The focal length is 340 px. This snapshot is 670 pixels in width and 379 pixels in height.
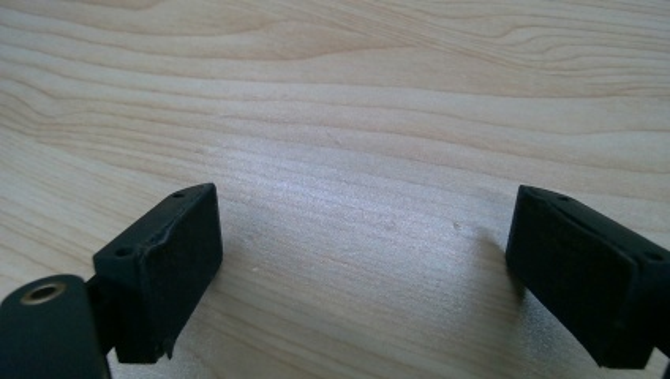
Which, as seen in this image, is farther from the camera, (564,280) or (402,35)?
(402,35)

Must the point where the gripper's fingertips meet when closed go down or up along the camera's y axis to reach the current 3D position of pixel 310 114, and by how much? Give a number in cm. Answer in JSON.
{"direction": "up", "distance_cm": 3.3}

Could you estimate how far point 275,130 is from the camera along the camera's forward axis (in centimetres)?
12.1

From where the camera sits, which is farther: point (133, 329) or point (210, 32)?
point (210, 32)

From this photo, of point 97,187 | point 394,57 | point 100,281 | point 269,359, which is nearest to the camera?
point 100,281

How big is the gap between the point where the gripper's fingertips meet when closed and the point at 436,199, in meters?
0.024

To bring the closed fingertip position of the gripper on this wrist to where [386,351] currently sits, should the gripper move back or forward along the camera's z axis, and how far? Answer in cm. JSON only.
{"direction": "back", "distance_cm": 2.3}

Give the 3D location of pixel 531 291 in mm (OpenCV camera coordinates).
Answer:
(50, 26, 86)

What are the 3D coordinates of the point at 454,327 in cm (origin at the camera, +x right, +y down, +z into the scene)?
(3.2, 3.7, 9.2)

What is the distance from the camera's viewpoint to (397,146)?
0.117 metres

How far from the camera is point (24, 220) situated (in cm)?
10.7

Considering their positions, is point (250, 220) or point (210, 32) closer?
point (250, 220)

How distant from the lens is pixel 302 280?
9.8 centimetres

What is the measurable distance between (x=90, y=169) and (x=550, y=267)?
13.7cm

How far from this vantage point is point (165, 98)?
0.420 feet

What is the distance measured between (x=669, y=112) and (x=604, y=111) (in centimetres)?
2.2

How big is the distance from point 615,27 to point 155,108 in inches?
7.43

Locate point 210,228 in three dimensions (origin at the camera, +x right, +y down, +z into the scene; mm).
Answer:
(-31, 10, 85)

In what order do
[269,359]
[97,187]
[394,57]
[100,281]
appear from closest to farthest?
[100,281] < [269,359] < [97,187] < [394,57]

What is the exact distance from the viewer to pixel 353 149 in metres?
0.117

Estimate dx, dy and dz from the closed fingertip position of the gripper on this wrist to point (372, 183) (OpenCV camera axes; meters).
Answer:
(0.003, -0.008, -0.001)

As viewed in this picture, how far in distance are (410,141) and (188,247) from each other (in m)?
0.078

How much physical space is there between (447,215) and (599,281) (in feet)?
0.151

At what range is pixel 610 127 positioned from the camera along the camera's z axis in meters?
0.121

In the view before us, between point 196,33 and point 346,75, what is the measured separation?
67mm

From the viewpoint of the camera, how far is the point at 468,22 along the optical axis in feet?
0.477

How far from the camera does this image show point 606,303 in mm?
62
